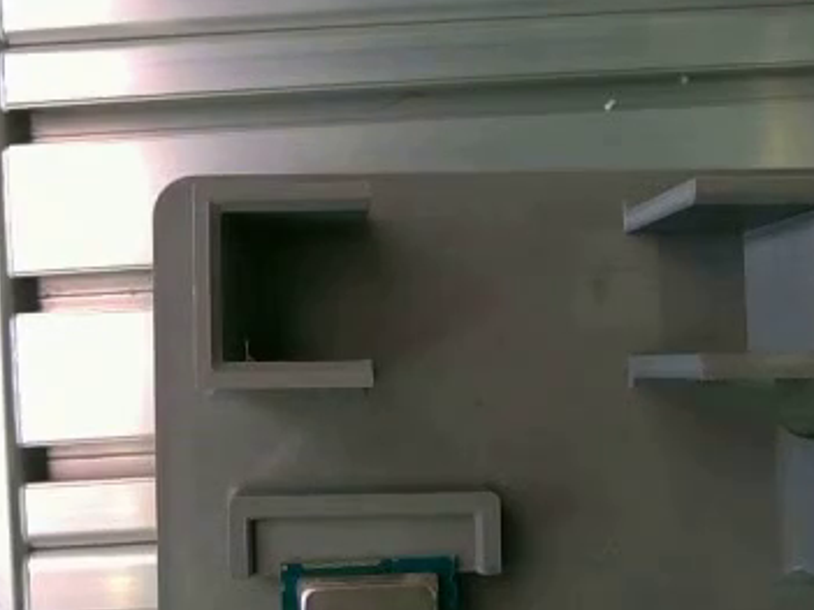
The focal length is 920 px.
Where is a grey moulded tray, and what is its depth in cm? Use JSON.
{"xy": [775, 253], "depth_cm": 19.6}
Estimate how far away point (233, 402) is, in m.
0.208
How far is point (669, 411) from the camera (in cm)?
20.8
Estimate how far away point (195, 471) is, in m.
0.207
